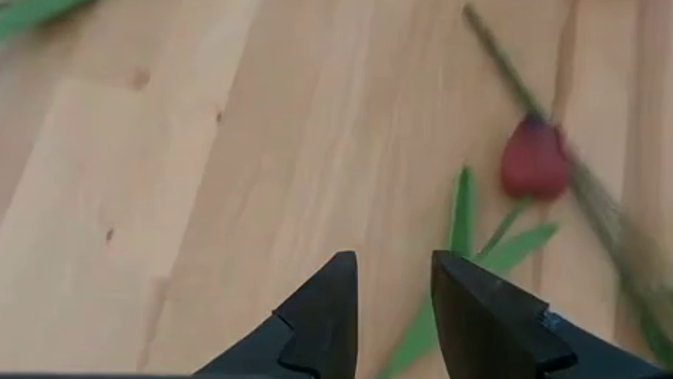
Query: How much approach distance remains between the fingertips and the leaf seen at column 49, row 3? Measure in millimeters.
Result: approx. 200 mm
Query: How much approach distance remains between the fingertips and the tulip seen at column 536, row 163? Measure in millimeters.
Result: approx. 143 mm
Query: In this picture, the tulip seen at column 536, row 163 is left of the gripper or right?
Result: right
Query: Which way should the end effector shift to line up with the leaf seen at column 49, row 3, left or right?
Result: left
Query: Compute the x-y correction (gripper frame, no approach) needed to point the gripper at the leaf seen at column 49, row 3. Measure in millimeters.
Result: left: 184 mm / up: 66 mm
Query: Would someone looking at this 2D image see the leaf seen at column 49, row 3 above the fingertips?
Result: yes
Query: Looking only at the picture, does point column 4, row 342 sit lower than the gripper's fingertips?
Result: yes
